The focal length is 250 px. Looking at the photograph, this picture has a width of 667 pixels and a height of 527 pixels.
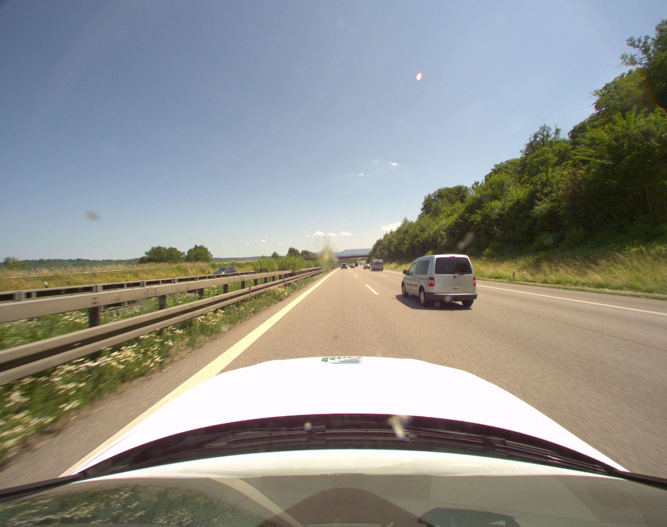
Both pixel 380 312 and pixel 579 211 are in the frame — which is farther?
pixel 579 211

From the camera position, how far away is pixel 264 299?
352 inches

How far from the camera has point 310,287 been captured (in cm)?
1648

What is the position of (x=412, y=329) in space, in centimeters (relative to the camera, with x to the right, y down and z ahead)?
(173, 153, 576)

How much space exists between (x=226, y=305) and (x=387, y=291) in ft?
29.9

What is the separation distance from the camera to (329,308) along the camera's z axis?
837cm

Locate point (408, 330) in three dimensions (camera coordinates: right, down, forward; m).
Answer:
(1.57, 1.52, 5.60)

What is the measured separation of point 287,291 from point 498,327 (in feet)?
27.5

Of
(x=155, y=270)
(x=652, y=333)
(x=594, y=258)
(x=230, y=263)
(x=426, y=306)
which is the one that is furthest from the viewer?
(x=230, y=263)

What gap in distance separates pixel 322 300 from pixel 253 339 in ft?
17.4

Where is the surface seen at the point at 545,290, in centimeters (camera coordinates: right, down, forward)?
(1126, 152, 1353)

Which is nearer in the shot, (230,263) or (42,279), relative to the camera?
(42,279)

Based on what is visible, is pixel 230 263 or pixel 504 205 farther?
pixel 230 263

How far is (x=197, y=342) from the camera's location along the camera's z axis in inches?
182

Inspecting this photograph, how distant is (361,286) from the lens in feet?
54.5

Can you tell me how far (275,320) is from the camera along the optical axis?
6.72 meters

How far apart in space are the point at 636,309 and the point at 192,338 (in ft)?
41.2

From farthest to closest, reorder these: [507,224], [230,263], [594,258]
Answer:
[230,263], [507,224], [594,258]

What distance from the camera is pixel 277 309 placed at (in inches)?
322

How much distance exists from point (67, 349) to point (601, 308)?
12.8 meters

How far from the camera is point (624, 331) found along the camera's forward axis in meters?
5.39

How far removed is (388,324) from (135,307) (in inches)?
224

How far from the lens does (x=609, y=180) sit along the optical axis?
61.0ft
